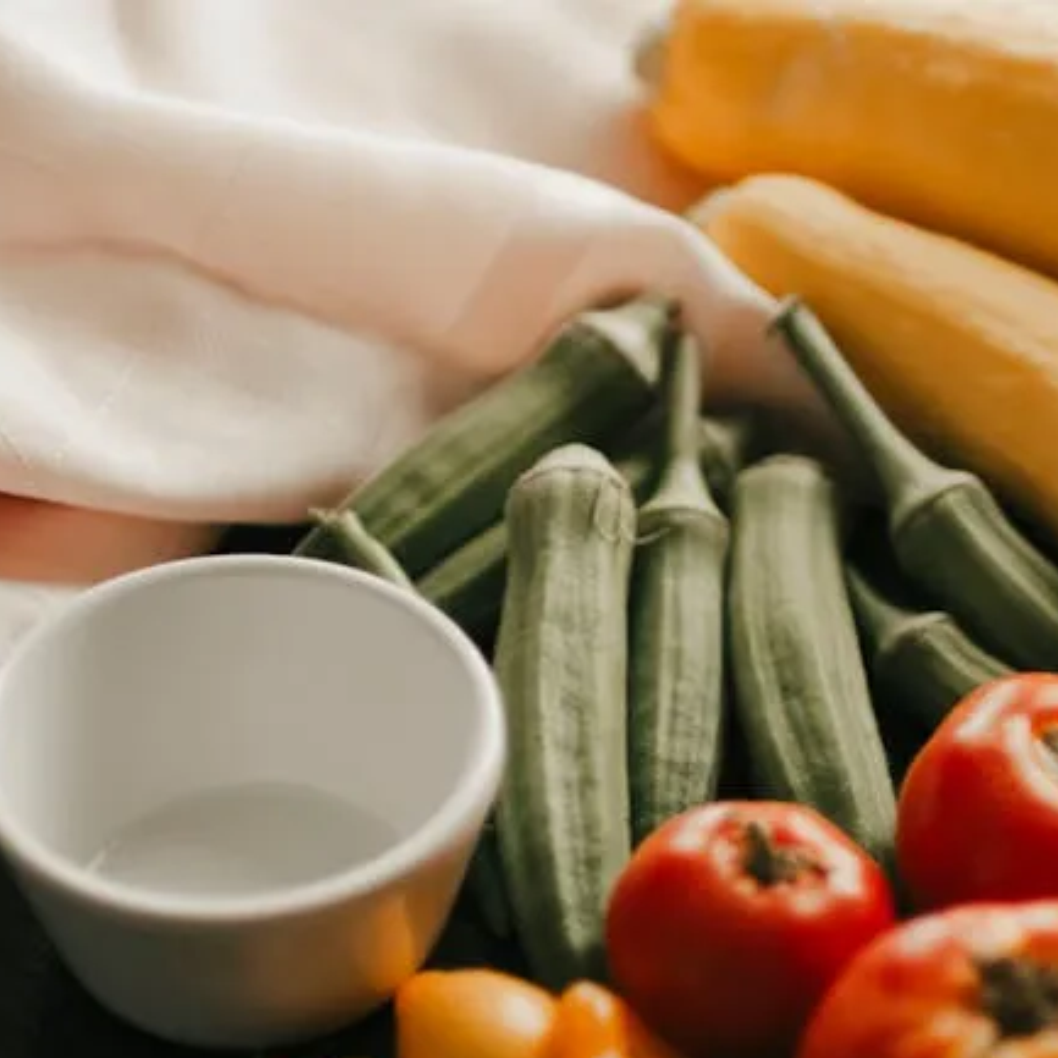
Between the red tomato seen at (x=1056, y=802) and point (x=788, y=101), the one that lies farther from the camera is point (x=788, y=101).
Between point (x=252, y=52) and the white ceramic bowl, the one that lies farther from the camera is point (x=252, y=52).
Between point (x=739, y=878) and point (x=316, y=477), the one that lies farther from the camera is point (x=316, y=477).
The okra pod seen at (x=563, y=709) is at a depth of 576 mm.
Going straight from the okra pod seen at (x=563, y=709) to the white ceramic bowl seen at (x=240, y=790) covers 57 mm.
The 3D distance between point (x=252, y=52) and the red tomato seen at (x=1056, y=802) comes to 287 mm.
